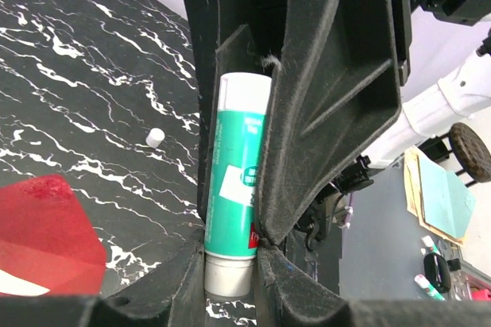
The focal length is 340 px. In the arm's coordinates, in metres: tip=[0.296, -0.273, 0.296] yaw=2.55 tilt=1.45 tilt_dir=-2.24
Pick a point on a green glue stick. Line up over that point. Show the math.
Green glue stick: at (230, 237)
Going straight down, the gripper lands at: (229, 234)
Offset right in the image ≈ -0.017 m
Offset up in the image ≈ -0.016 m
Image right, in the arm's axes = (cos(yaw), sin(yaw)) = (cos(2.55), sin(2.55)) = (-0.830, 0.558)
Image up, in the arm's axes = (-sin(yaw), cos(yaw)) = (-0.558, -0.830)
Move = offset right · image right + offset up · image up = -0.017 · (-0.830, 0.558) + (-0.016) · (-0.558, -0.830) = (0.023, 0.004) m
Goal = tip + move = (0.296, -0.273) + (0.023, 0.004) = (0.319, -0.269) m
Length of the move = √(0.023² + 0.004²) = 0.023 m
Lined up already (within 0.02 m)? 0.023 ≥ 0.02, so no
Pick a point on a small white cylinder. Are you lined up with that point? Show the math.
Small white cylinder: at (156, 136)
Going straight down, the gripper lands at: (229, 234)
Offset right in the image ≈ 0.035 m (measured in the arm's xy plane; from this camera angle, the point appears left of the landing spot)
Offset up in the image ≈ 0.258 m
Image right, in the arm's axes = (cos(yaw), sin(yaw)) = (cos(2.55), sin(2.55)) = (-0.830, 0.558)
Image up, in the arm's axes = (-sin(yaw), cos(yaw)) = (-0.558, -0.830)
Move = offset right · image right + offset up · image up = 0.035 · (-0.830, 0.558) + 0.258 · (-0.558, -0.830) = (-0.173, -0.195) m
Goal = tip + move = (0.296, -0.273) + (-0.173, -0.195) = (0.123, -0.468) m
Length of the move = √((-0.173)² + (-0.195)²) = 0.261 m
Lined up (within 0.02 m)? 0.261 ≥ 0.02, so no
